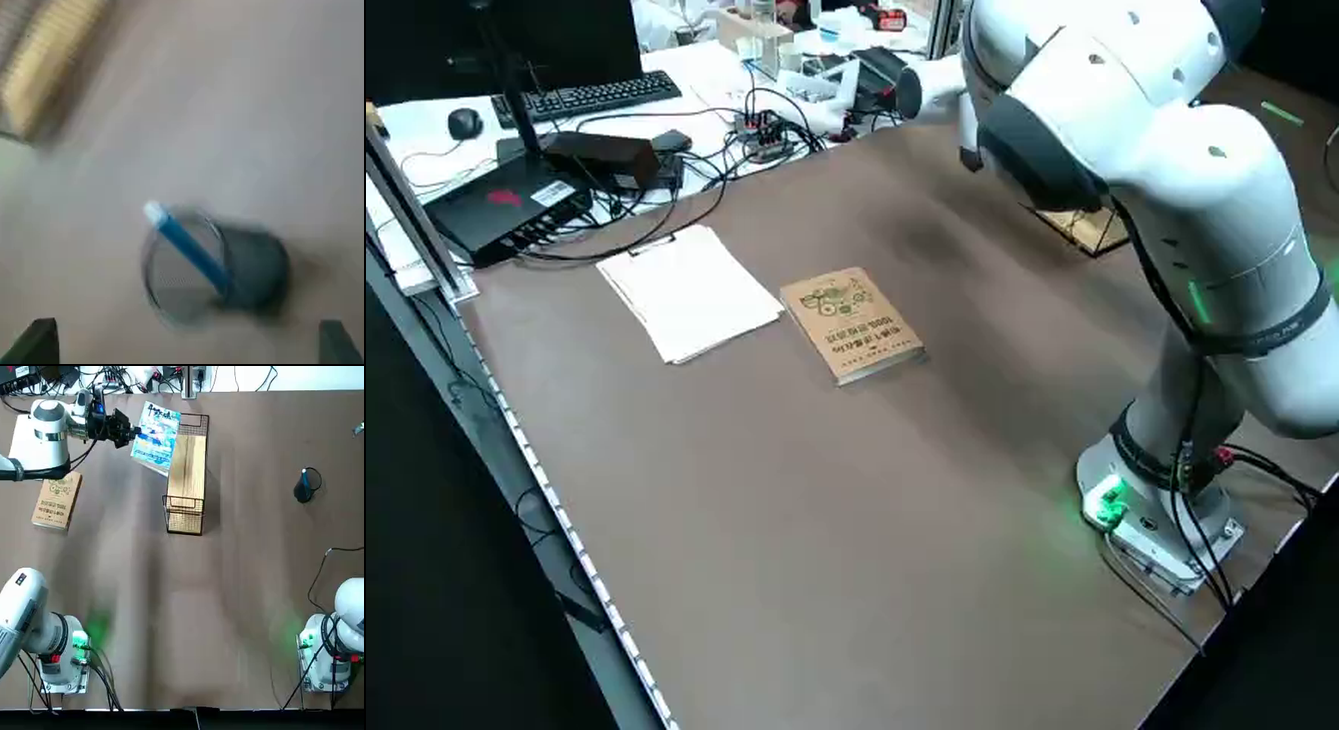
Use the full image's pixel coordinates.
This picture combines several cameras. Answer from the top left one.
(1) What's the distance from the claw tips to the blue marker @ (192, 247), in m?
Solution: It's 0.178 m.
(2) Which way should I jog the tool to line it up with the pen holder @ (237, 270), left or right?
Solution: Easy: right.
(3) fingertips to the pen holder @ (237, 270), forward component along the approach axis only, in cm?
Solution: The pen holder @ (237, 270): 19.5 cm.
